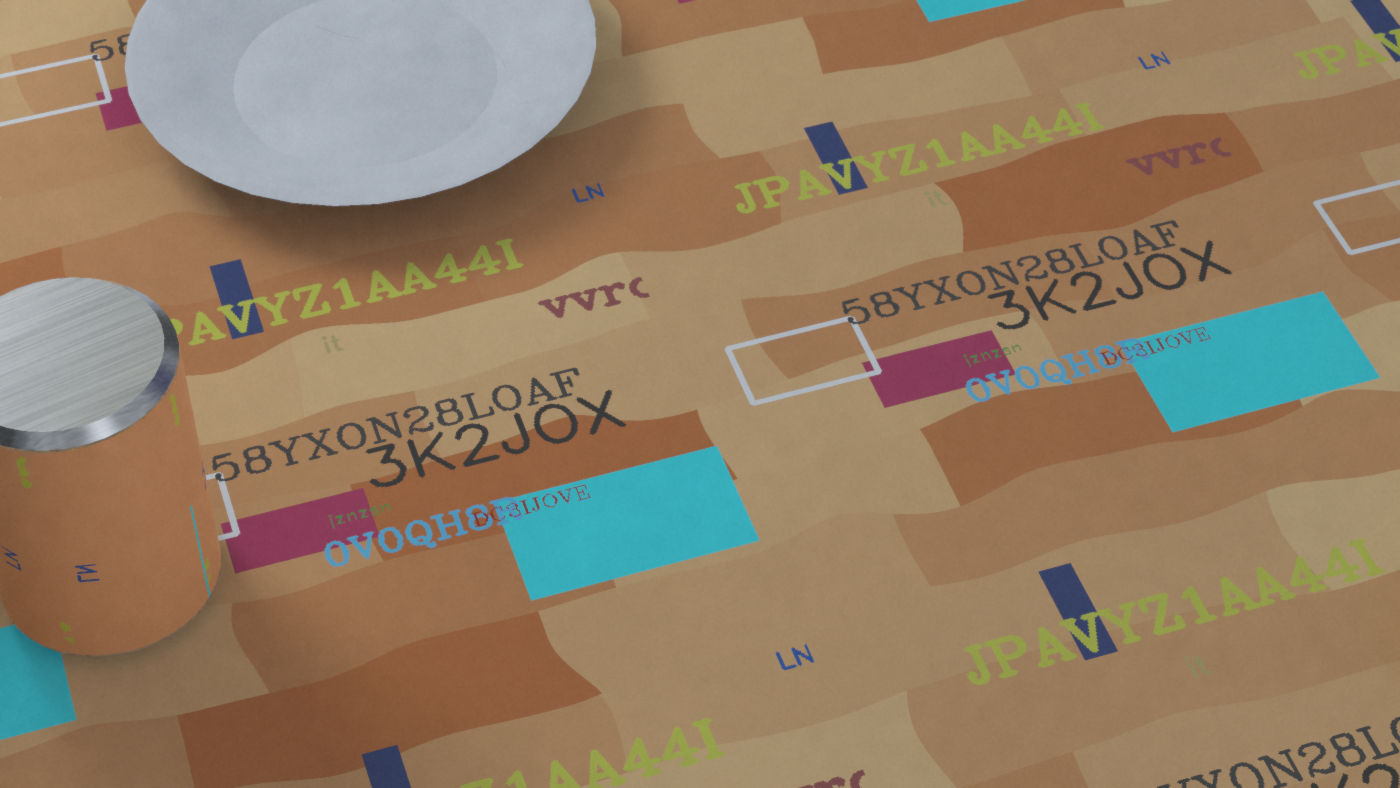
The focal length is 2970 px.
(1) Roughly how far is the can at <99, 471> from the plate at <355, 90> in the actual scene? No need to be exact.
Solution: about 293 millimetres
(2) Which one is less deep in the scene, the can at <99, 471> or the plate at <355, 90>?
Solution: the can
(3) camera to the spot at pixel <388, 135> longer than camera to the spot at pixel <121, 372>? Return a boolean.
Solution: true
